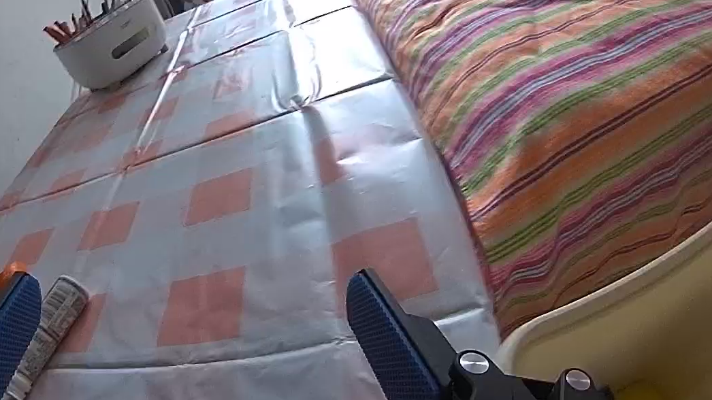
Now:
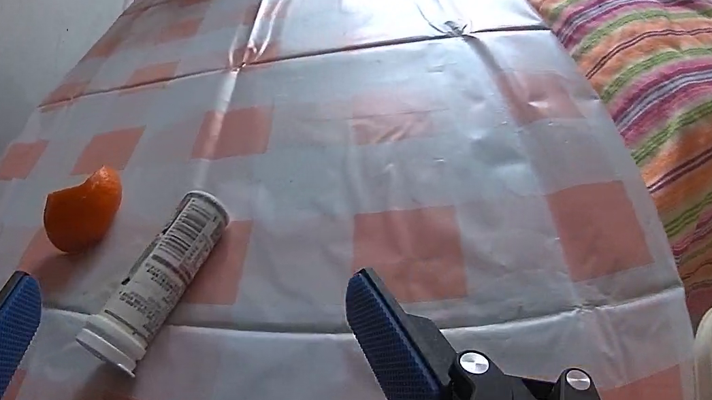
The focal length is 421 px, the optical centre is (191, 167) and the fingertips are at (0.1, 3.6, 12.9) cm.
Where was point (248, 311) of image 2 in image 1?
[94, 355]
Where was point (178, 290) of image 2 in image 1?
[50, 344]
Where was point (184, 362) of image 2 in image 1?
[53, 391]
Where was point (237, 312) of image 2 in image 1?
[87, 357]
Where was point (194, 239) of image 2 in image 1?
[57, 308]
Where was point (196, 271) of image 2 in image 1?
[63, 331]
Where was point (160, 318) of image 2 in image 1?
[39, 364]
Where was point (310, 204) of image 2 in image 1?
[145, 277]
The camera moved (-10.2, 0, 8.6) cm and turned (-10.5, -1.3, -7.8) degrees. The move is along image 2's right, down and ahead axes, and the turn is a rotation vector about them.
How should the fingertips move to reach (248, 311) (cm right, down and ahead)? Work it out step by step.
Same point in image 1: (94, 355)
Lens distortion: too large to triangulate
Estimated depth: about 19.5 cm
Right of the camera: about 2.8 cm
Down from the camera: about 7.0 cm
Offset = (right, down, depth) - fingertips = (2.8, 7.0, 19.5) - (0.1, 3.6, 12.9) = (2.7, 3.4, 6.6) cm
Between the fingers? no
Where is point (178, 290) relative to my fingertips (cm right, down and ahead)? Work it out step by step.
Same point in image 1: (50, 344)
Lens distortion: too large to triangulate
Estimated depth: about 20.3 cm
Right of the camera: about -0.6 cm
Down from the camera: about 6.2 cm
Offset = (right, down, depth) - fingertips = (-0.6, 6.2, 20.3) - (0.1, 3.6, 12.9) = (-0.7, 2.6, 7.4) cm
Between the fingers? no
